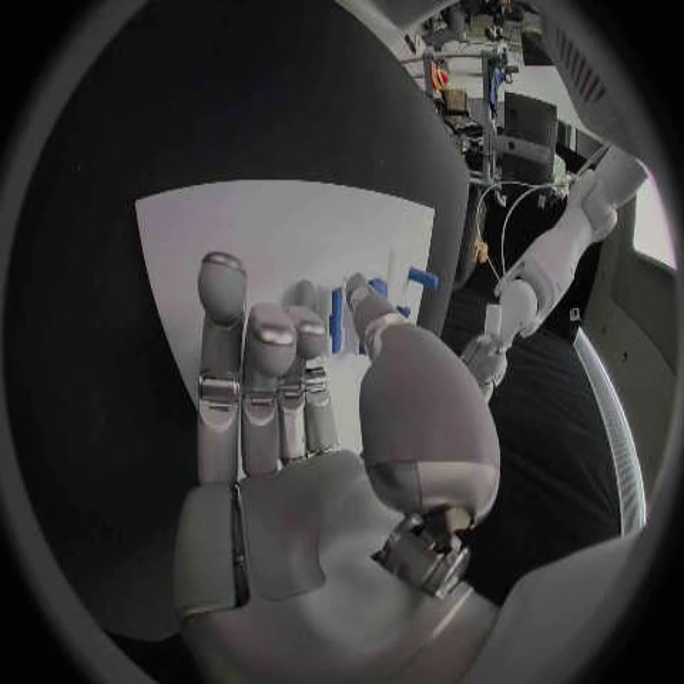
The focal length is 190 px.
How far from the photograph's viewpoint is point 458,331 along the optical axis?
165.4 centimetres

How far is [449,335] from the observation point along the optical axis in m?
1.59

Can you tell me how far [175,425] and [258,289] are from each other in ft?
0.31

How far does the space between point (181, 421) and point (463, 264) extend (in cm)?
161.0

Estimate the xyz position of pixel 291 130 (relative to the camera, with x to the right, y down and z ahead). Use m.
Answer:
(-0.028, -0.108, 0.093)

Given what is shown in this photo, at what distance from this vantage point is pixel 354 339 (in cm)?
21.5

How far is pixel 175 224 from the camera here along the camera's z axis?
69 millimetres

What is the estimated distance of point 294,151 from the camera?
0.10 metres

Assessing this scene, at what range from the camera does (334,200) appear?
0.14 m

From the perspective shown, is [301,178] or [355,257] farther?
[355,257]

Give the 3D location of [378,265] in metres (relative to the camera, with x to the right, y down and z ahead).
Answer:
(0.047, -0.067, 0.203)

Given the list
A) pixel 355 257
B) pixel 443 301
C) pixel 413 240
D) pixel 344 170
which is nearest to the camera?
pixel 344 170

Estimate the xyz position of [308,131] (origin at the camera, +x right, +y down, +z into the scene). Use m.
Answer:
(-0.018, -0.114, 0.101)

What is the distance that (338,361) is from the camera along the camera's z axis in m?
0.21

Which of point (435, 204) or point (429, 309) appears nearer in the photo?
point (435, 204)

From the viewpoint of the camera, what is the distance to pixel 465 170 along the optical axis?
39.9 centimetres

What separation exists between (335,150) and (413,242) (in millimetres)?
174

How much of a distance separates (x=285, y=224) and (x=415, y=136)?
0.722 feet

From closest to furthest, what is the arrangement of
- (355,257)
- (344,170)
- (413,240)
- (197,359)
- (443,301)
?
(197,359) → (344,170) → (355,257) → (413,240) → (443,301)

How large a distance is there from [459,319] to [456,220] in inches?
67.42

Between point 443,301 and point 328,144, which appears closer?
point 328,144

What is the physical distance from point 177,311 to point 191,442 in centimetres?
7.9

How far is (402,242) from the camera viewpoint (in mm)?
228
